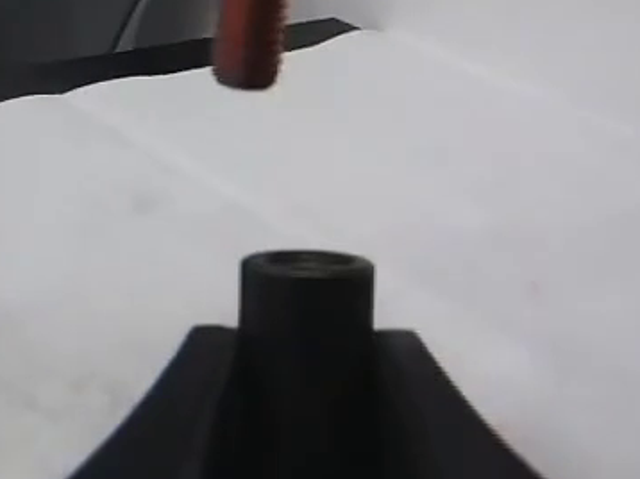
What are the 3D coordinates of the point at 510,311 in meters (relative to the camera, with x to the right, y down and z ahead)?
(0.102, 0.038, 0.482)

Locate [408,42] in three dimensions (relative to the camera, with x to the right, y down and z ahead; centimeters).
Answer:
(9.1, -20.2, 89.1)

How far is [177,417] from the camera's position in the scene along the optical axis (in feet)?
0.302

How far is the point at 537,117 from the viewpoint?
76.3cm

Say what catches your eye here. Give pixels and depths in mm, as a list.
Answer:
- stiff sleeve (308,304): 103 mm

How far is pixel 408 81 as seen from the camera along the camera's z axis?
2.587 ft

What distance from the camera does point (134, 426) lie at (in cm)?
9.0

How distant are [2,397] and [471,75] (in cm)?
58.8

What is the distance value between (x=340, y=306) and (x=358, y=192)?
1.550ft

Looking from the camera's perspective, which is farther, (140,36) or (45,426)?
(140,36)

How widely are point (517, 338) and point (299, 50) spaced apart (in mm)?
433

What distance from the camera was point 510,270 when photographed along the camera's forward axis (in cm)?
52.0

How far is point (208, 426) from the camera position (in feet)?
0.300

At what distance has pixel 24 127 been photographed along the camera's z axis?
1.861ft

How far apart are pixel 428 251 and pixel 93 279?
196 mm

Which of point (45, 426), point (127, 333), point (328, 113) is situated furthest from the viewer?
point (328, 113)

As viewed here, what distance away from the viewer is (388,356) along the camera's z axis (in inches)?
4.25

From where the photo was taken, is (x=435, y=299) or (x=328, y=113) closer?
(x=435, y=299)
